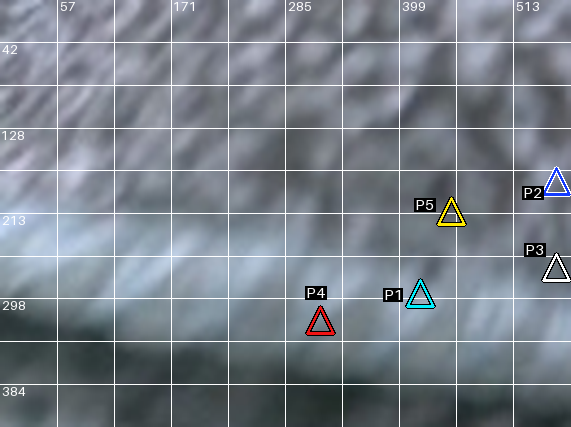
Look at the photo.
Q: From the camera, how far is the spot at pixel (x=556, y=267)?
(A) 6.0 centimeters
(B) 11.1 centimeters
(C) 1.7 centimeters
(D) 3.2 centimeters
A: A
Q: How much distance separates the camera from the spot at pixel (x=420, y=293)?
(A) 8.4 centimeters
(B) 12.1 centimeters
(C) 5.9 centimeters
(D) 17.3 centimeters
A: C
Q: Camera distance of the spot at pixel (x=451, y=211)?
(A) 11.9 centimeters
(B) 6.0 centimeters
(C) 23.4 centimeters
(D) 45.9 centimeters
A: B
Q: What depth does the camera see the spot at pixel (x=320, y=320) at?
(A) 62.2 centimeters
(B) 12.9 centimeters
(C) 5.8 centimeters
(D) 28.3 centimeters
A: C
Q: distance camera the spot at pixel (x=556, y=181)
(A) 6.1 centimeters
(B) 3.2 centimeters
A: A
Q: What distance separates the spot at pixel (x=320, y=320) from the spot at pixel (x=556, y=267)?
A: 1.5 centimeters
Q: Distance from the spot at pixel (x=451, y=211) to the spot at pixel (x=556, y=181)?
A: 0.7 centimeters
